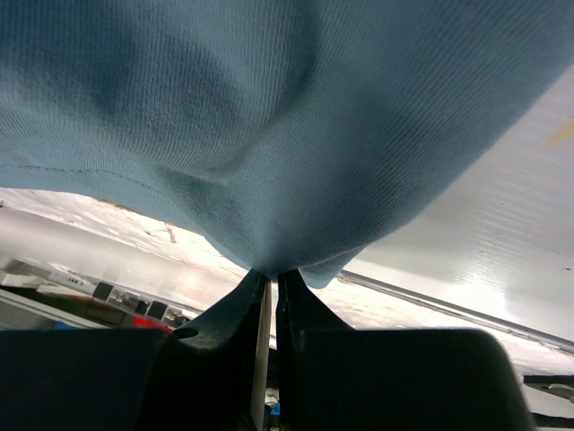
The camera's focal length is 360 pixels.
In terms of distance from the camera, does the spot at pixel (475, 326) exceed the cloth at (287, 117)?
Yes

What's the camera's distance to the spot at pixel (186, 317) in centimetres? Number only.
70.1

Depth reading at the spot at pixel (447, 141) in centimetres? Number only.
6.9

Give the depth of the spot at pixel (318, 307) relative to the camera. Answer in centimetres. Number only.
9.0

